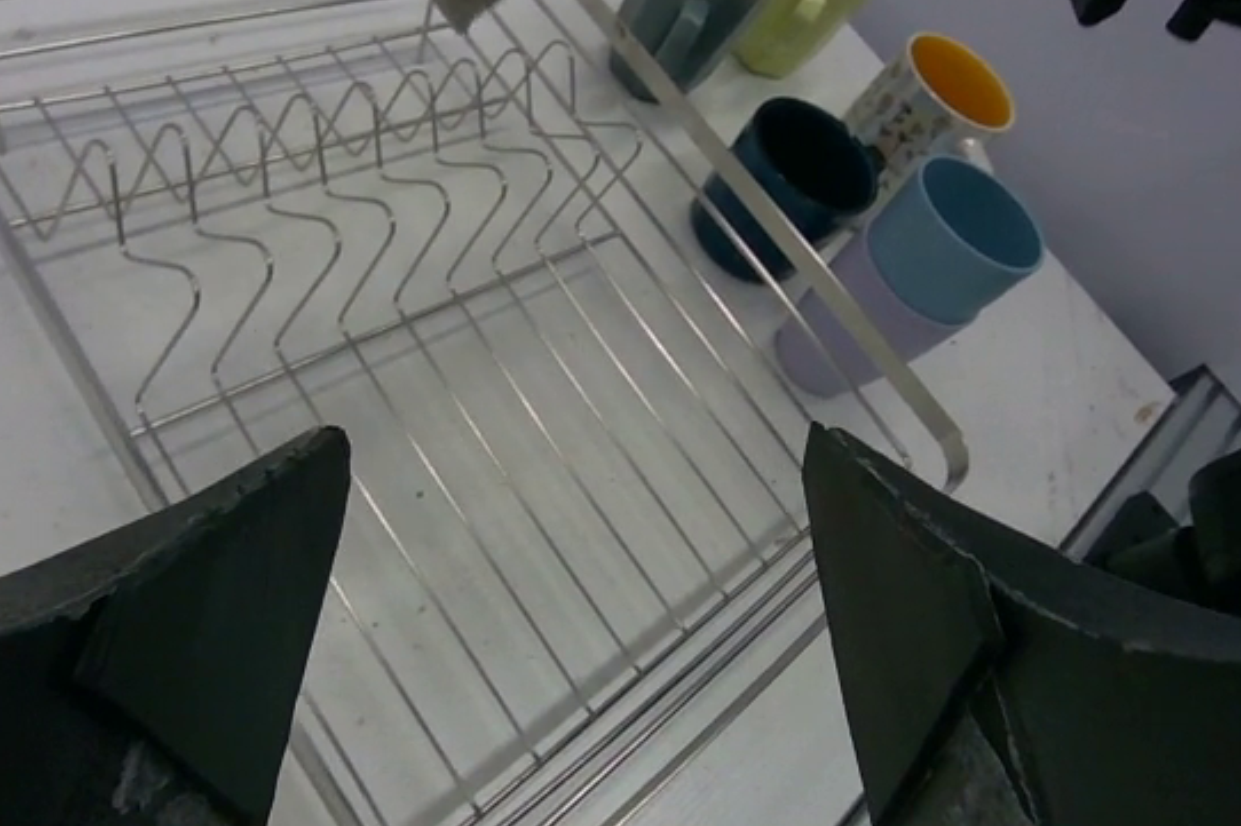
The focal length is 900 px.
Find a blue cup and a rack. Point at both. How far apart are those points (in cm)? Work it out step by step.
Blue cup: at (951, 239), depth ≈ 43.0 cm
Rack: at (285, 204), depth ≈ 45.9 cm
Gap in the image plane ≈ 33.3 cm
Depth gap = 45.9 − 43.0 = 2.9 cm
Total distance = √(gap in the image plane² + depth gap²) = √(33.3² + 2.9²) = 33.4 cm
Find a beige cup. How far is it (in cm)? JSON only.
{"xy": [935, 99], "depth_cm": 56.0}
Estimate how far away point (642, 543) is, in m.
0.447
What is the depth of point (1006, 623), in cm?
8.1
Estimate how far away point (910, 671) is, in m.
0.102
